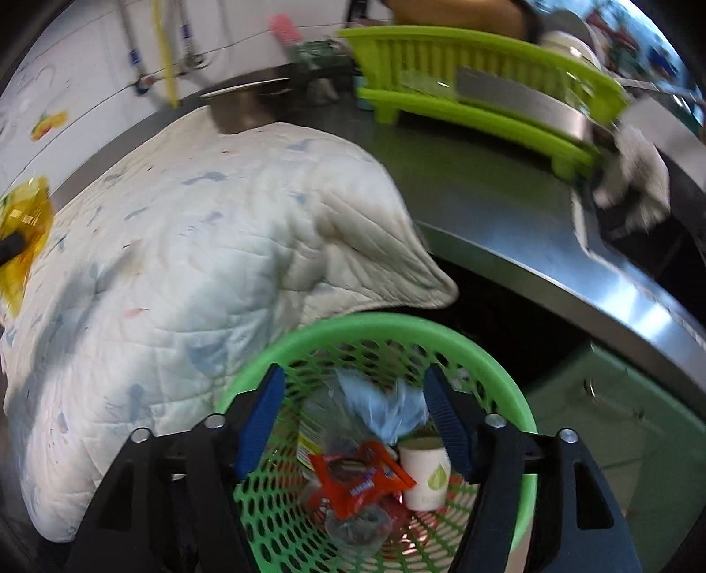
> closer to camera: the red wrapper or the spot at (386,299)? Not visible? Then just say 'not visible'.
the red wrapper
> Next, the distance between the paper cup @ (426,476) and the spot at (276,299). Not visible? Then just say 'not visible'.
26.5 centimetres
